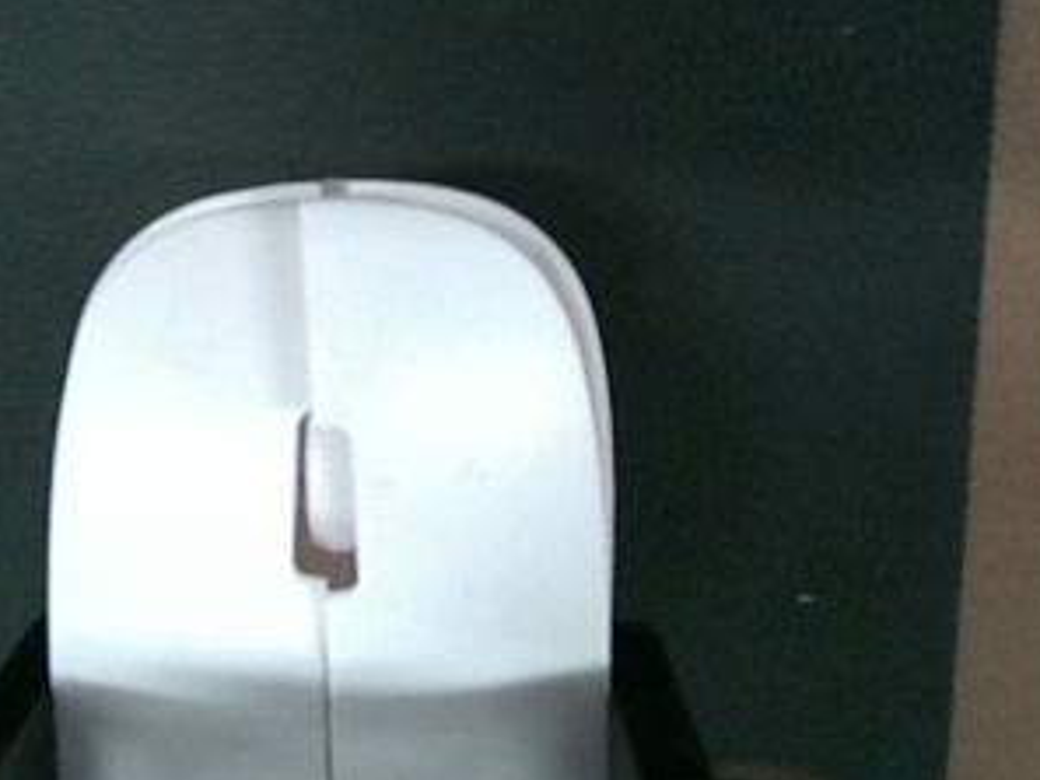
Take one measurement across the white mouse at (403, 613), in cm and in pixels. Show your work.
True span ~ 5.6 cm
Edge pixels: (50, 613), (611, 613)
Span in pixels = 611 - 50 = 561 px
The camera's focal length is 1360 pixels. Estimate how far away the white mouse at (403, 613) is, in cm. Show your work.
Depth = focal length * true span / span in pixels = 1360 * 5.6 / 561 = 13.6 cm
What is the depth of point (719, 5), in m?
0.164
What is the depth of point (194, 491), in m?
0.134
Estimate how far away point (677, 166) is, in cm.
16.8
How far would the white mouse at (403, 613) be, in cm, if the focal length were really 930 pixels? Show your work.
Depth = focal length * true span / span in pixels = 930 * 5.6 / 561 = 9.3 cm
